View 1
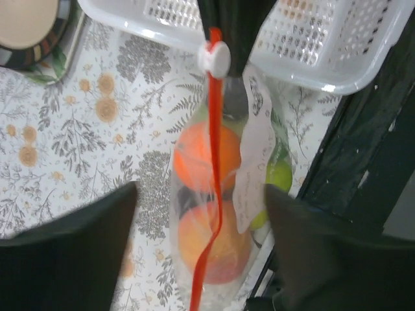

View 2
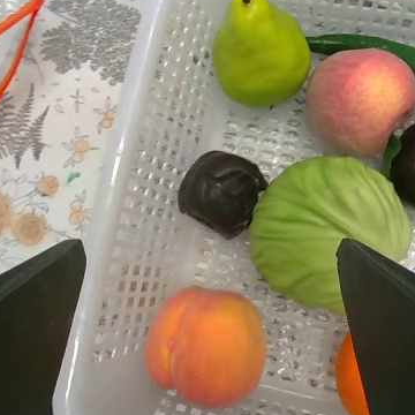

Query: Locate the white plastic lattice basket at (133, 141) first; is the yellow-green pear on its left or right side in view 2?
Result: right
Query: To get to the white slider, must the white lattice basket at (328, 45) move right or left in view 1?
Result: left
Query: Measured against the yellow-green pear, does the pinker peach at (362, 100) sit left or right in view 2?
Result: right
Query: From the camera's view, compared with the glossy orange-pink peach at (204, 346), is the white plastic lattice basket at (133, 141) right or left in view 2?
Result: left
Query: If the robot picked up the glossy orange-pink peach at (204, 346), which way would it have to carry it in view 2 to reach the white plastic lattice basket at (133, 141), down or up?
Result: up
